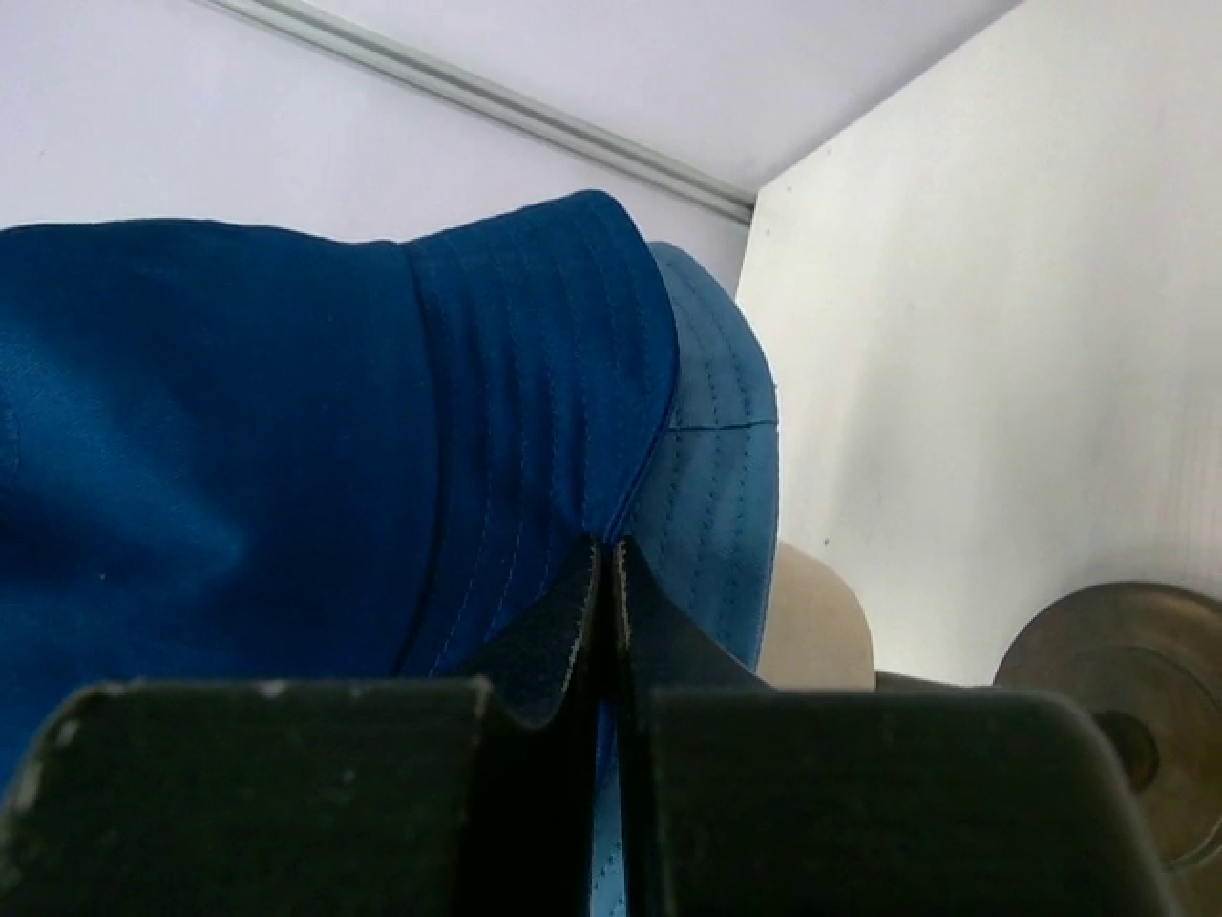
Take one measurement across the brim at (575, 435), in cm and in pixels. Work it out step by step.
Real size ≈ 4.7 cm
Edges: (440, 434), (661, 436)
Size in pixels = sqrt((661 - 440)^2 + (436 - 434)^2) = 221 px
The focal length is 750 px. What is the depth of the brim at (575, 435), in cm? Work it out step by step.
Distance = focal length * real size / size in pixels = 750 * 4.7 / 221 = 16.0 cm
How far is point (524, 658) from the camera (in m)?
0.087
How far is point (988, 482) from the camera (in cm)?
46.4
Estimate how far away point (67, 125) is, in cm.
68.4
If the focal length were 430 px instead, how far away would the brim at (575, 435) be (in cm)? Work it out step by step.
Distance = focal length * real size / size in pixels = 430 * 4.7 / 221 = 9.1 cm
